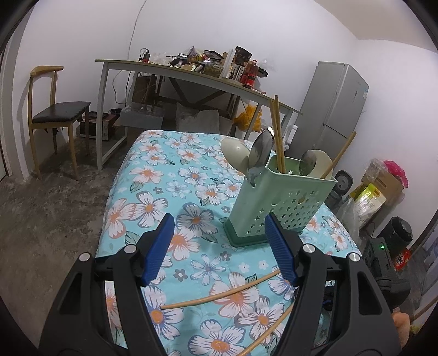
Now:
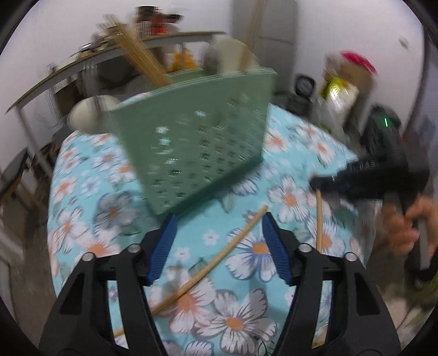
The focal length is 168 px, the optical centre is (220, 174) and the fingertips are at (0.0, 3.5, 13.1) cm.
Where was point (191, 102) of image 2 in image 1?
[299, 186]
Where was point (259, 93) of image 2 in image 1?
[323, 192]
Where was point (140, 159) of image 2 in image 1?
[262, 202]
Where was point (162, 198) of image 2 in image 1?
[250, 228]
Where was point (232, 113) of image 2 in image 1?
[308, 199]
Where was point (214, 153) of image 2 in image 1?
[287, 216]
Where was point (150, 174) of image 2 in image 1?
[259, 212]
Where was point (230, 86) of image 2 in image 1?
[315, 184]
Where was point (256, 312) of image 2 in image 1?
[276, 316]
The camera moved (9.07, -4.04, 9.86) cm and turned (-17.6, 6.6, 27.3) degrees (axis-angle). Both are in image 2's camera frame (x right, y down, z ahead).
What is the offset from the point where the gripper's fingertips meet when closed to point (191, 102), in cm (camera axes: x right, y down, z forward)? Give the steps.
Match in image 1: (299, 186)
Lens distortion: too large to triangulate
Depth ≈ 12.3 cm
Right of the camera ≈ -2.3 cm
Down from the camera ≈ -5.7 cm
Offset = (right, down, depth) - fingertips = (-2.3, -5.7, 12.3) - (0.0, 3.5, 13.1) = (-2.3, -9.2, -0.8) cm
Between the fingers? no
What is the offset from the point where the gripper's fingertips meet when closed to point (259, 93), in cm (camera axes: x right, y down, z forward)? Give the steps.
Match in image 1: (323, 192)
Lens distortion: too large to triangulate
Depth ≈ 16.9 cm
Right of the camera ≈ 4.4 cm
Down from the camera ≈ -9.0 cm
Offset = (right, down, depth) - fingertips = (4.4, -9.0, 16.9) - (0.0, 3.5, 13.1) = (4.4, -12.5, 3.8) cm
Between the fingers? no
